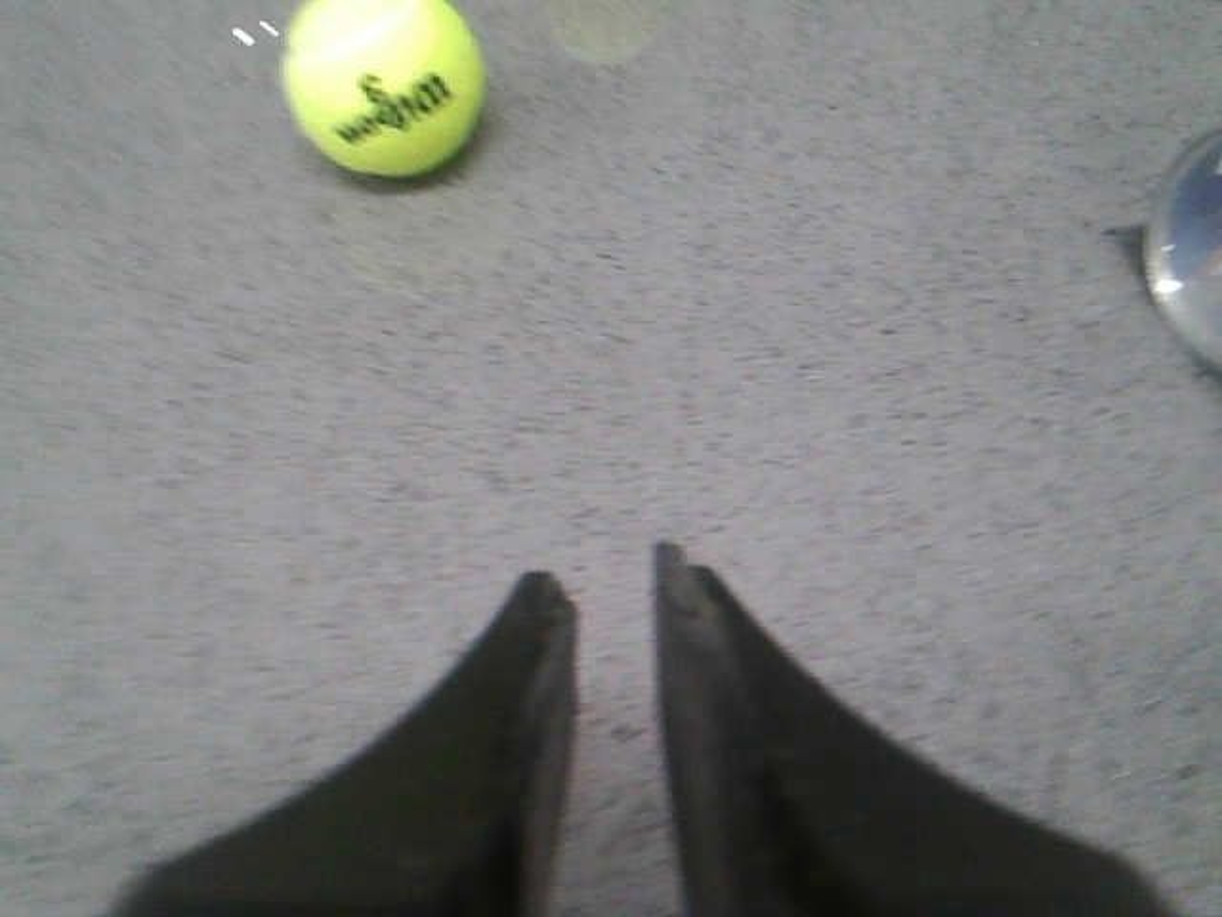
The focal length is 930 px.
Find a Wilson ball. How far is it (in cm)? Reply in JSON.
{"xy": [379, 75], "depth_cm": 30.2}
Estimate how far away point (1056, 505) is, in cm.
26.5
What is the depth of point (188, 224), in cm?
33.4
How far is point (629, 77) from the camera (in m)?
0.382
